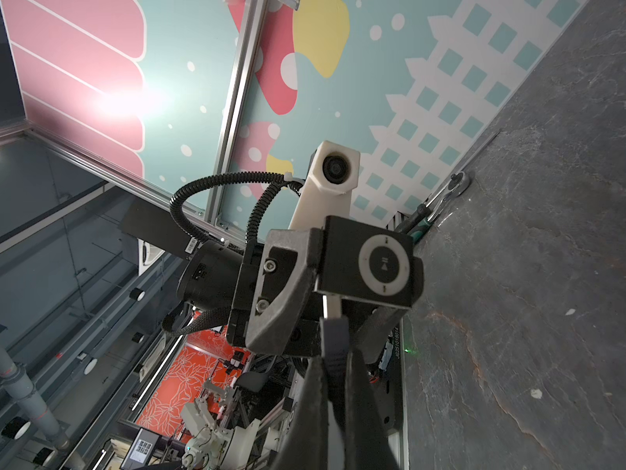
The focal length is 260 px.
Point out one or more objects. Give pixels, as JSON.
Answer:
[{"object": "grey cable plug", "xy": [335, 338]}]

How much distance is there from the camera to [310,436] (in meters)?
0.063

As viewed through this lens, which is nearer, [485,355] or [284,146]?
[485,355]

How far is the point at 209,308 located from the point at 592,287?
0.289 metres

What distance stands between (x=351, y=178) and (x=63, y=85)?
0.814 metres

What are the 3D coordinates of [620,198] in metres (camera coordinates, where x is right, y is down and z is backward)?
(0.227, -0.025, -0.177)

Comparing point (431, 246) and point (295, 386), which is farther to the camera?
point (295, 386)

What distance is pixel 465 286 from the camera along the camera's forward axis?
295 mm

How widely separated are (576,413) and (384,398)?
0.219 m

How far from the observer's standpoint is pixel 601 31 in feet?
0.825

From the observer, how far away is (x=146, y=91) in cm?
60.1

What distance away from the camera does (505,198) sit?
0.289 meters

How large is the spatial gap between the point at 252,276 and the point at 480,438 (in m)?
0.220

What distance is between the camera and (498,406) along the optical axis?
0.204 metres

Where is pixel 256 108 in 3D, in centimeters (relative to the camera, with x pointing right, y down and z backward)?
(-11.6, -24.7, -55.3)

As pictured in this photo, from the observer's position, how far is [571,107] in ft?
0.825

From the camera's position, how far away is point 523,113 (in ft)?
1.052

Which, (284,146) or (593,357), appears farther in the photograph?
(284,146)
